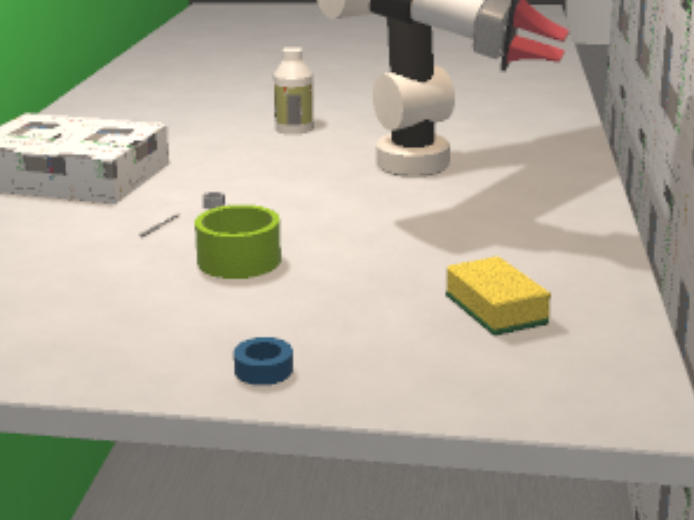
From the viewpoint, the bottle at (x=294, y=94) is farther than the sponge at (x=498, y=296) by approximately 0.5m.
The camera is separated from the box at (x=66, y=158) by 1.3m.
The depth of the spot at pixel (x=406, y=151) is 1.4m.
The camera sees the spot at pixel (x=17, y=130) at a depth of 1.4m.
